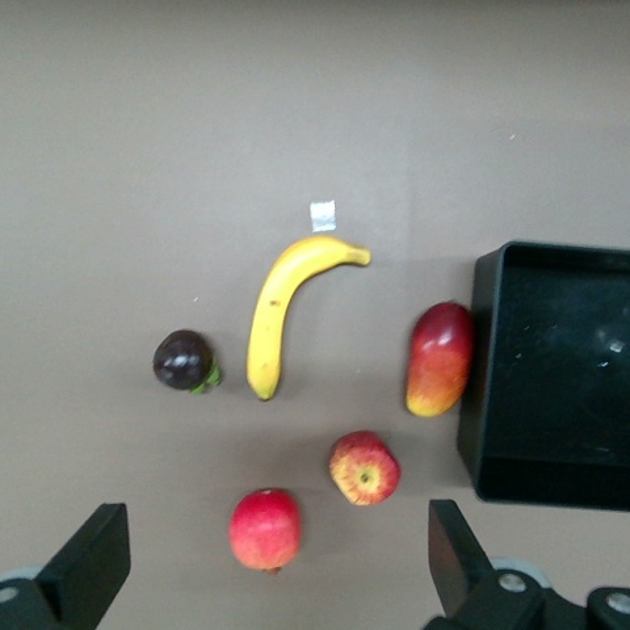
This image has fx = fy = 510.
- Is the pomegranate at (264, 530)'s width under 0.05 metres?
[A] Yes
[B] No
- [B] No
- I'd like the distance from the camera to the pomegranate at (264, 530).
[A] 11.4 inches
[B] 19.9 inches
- [B] 19.9 inches
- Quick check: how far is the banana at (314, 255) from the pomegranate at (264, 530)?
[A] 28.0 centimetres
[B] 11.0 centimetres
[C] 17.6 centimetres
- [A] 28.0 centimetres
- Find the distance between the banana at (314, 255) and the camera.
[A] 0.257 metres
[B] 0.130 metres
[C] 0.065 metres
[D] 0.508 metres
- [D] 0.508 metres
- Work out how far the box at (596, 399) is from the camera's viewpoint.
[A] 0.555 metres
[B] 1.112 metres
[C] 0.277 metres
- [A] 0.555 metres
